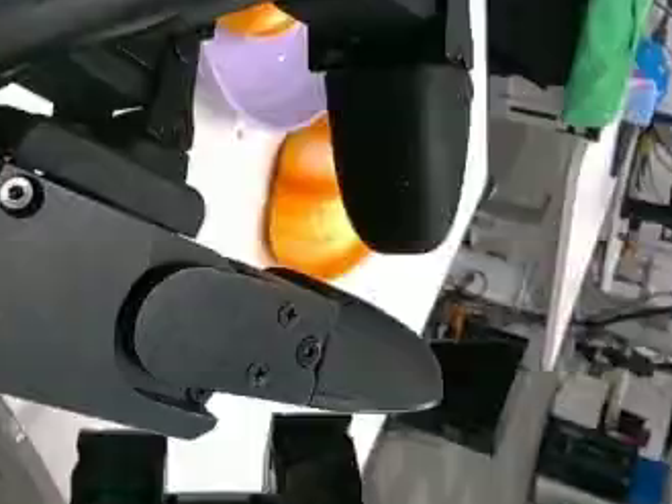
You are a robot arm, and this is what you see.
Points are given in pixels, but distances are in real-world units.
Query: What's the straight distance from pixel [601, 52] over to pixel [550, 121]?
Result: 13.5 centimeters.
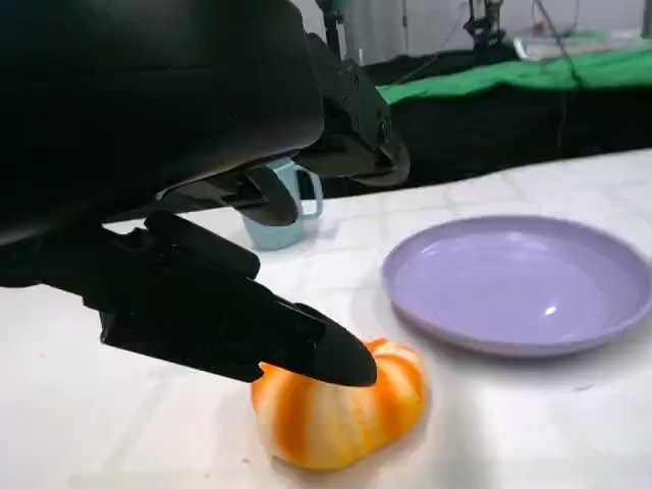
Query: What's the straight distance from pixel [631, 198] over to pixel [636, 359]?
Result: 28.4 centimeters.
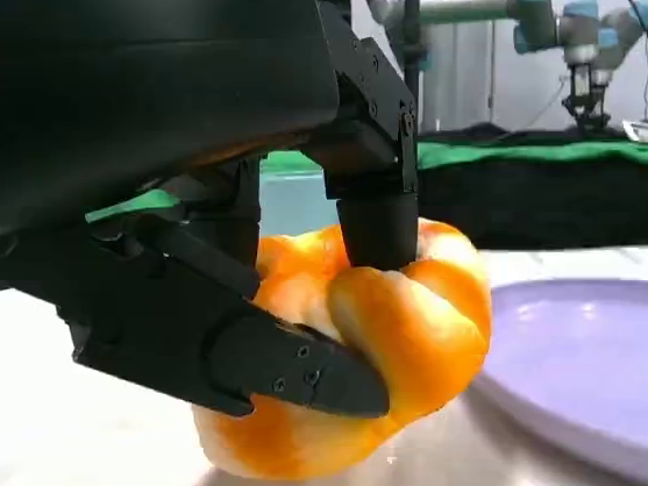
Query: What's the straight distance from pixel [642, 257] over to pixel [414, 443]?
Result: 40.5 centimeters.
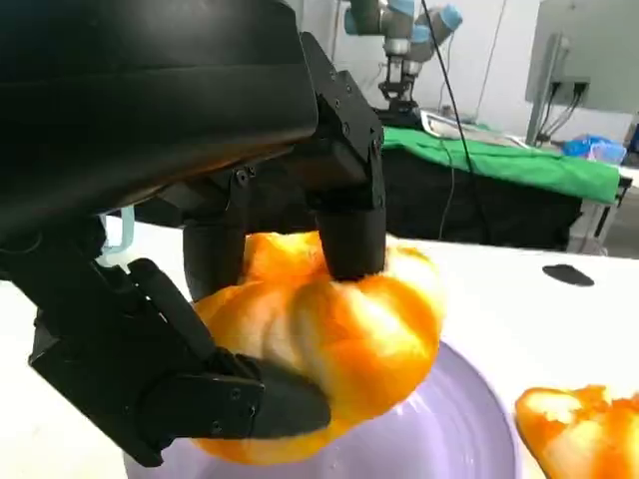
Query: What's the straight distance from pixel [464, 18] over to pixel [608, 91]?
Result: 92.9 centimeters.
